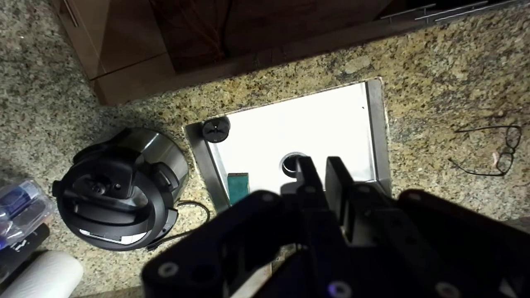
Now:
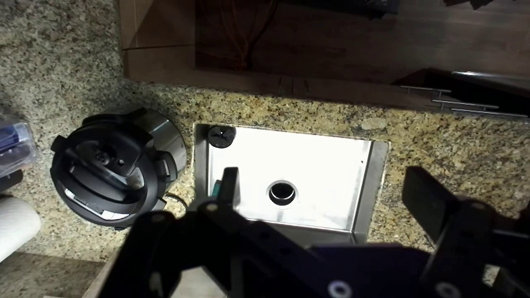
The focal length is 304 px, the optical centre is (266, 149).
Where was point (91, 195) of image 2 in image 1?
[103, 227]
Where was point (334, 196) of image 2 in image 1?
[347, 151]
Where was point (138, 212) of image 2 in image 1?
[153, 227]
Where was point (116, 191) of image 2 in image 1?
[125, 215]
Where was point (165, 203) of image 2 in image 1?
[176, 211]
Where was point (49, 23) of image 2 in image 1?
[13, 79]
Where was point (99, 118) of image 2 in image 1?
[86, 152]
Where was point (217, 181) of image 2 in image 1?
[229, 175]
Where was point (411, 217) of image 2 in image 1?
[429, 146]
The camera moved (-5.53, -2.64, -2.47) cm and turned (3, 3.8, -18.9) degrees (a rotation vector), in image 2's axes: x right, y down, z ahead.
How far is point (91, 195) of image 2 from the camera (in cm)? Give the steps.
Same point in image 1: (103, 227)
Lens distortion: small
With the camera's turn undone = (103, 227) rotated by (-3, -3.8, 18.9) degrees = (54, 184)
Disparity in x = 54 - 91 = -37 px
Pixels from centre = 54 - 266 = -212 px
Depth = (focal length · move right - pixels from centre · move ahead) / disparity = (304 · (-5.53) - (-212) · (-2.47)) / (-37) = (-1681.12 - 523.64) / (-37) = -2204.76 / (-37) = 59.6 cm
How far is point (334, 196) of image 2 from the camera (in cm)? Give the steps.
Same point in image 1: (347, 151)
Lens distortion: small
With the camera's turn undone = (347, 151) rotated by (-3, -3.8, 18.9) degrees = (319, 189)
Disparity in x = 319 - 334 = -15 px
Pixels from centre = 319 - 266 = 53 px
Depth = (focal length · move right - pixels from centre · move ahead) / disparity = (304 · (-5.53) - 53 · (-2.47)) / (-15) = (-1681.12 - (-130.91)) / (-15) = -1550.21 / (-15) = 103.3 cm
